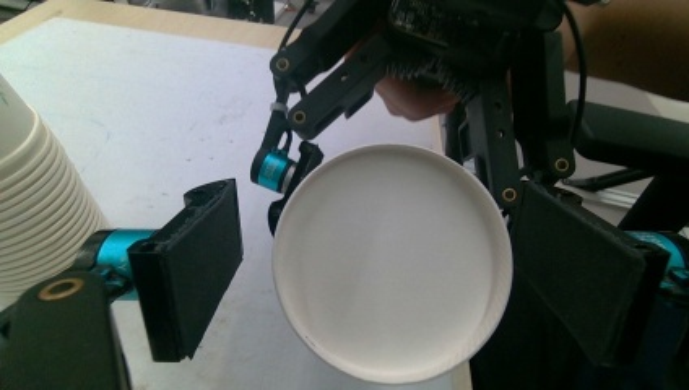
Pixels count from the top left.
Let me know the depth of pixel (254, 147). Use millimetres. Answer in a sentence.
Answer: From the lens, pixel (254, 147) is about 333 millimetres away.
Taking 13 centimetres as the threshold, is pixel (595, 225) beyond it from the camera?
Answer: No.
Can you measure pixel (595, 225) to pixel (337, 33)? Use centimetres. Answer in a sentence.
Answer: In the real scene, pixel (595, 225) and pixel (337, 33) are separated by 10.7 centimetres, point to point.
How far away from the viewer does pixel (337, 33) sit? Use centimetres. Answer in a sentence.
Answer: The estimated depth of pixel (337, 33) from the camera is 13.5 centimetres.
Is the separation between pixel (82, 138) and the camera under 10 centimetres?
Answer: No.
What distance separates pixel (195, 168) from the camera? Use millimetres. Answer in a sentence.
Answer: From the lens, pixel (195, 168) is about 308 millimetres away.
